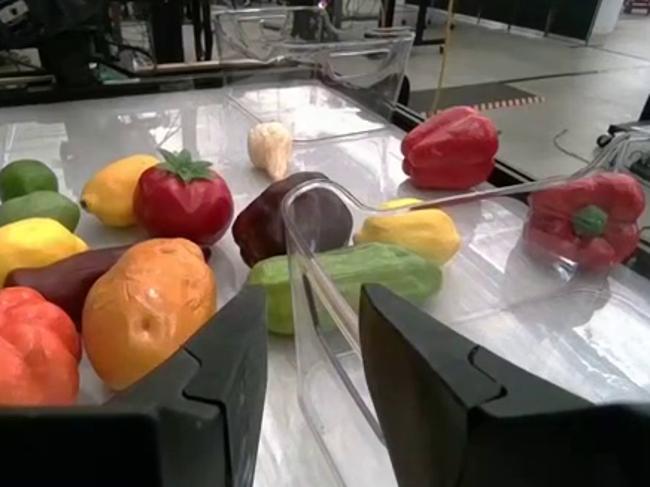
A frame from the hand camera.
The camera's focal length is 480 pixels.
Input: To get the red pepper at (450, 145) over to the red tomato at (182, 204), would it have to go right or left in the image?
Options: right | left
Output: left
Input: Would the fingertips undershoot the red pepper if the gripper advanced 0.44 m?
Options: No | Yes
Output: No
